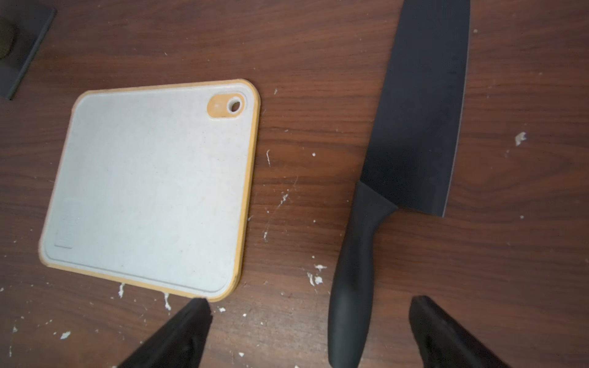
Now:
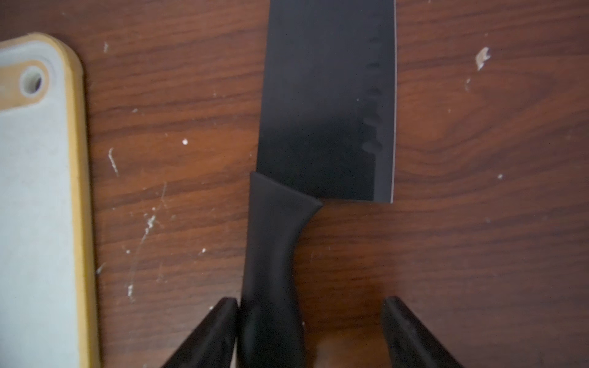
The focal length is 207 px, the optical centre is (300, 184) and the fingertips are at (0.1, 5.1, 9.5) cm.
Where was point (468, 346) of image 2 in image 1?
[482, 323]
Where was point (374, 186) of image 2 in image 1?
[432, 205]
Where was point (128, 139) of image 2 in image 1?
[280, 146]
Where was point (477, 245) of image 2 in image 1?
[498, 258]
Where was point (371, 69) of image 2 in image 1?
[440, 133]
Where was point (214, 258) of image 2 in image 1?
[320, 227]
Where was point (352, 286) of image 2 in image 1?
[407, 265]
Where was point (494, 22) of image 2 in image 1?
[532, 117]
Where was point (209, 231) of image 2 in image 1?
[320, 210]
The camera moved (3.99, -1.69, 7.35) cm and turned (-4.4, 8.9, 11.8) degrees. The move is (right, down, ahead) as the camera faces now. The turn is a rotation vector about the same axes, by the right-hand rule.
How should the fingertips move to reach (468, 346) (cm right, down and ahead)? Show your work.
Match in image 1: (482, 323)
Lens distortion: small
Without the rotation = (482, 323) rotated by (4.4, -8.9, -11.8) degrees = (445, 256)
Shift in y = 256 - 346 = -90 px
Pixels from centre = 256 - 184 = 72 px
Depth = (focal length * move down - pixels from centre * move ahead) / shift = (207 * (-1.69) - 72 * 7.35) / (-90) = (-349.83 - 529.2) / (-90) = -879.03 / (-90) = 9.8 cm
Right of the camera ≈ 7.9 cm
Down from the camera ≈ 7.2 cm
From the fingertips = (right, down, depth) - fingertips = (7.9, 7.2, 9.8) - (0.1, 5.1, 9.5) = (7.8, 2.1, 0.3) cm
If I closed now, would that point be between the fingertips? no
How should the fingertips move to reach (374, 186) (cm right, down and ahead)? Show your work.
Match in image 1: (432, 205)
Lens distortion: small
Without the rotation = (432, 205) rotated by (4.4, -8.9, -11.8) degrees = (390, 166)
Shift in y = 166 - 186 = -20 px
Pixels from centre = 166 - 184 = -18 px
Depth = (focal length * move down - pixels from centre * move ahead) / shift = (207 * (-1.69) - (-18) * 7.35) / (-20) = (-349.83 - (-132.3)) / (-20) = -217.53 / (-20) = 10.9 cm
Right of the camera = (x - centre x) * depth / focal length = (374 - 300) * 10.9 / 207 = 3.9 cm
Down from the camera = (y - centre y) * depth / focal length = (186 - 184) * 10.9 / 207 = 0.1 cm
From the fingertips = (right, down, depth) - fingertips = (3.9, 0.1, 10.9) - (0.1, 5.1, 9.5) = (3.8, -5.0, 1.4) cm
If I closed now, would that point be between the fingertips? no
